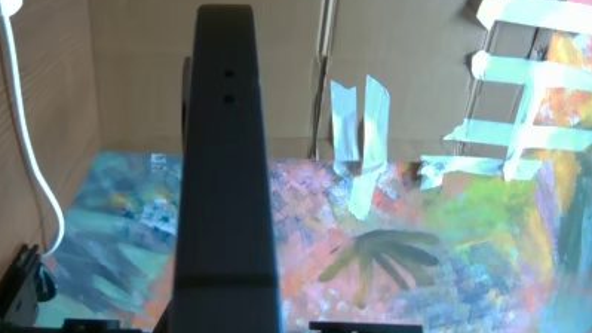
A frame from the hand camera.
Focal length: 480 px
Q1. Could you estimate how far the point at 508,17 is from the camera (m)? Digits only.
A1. 0.946

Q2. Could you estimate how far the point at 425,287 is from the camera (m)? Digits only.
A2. 1.259

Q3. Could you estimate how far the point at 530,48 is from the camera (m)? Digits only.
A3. 0.985

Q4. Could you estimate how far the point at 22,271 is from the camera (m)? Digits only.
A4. 0.532

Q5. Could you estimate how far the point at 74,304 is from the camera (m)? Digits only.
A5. 1.131

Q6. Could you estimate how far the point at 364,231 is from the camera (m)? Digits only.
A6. 1.150

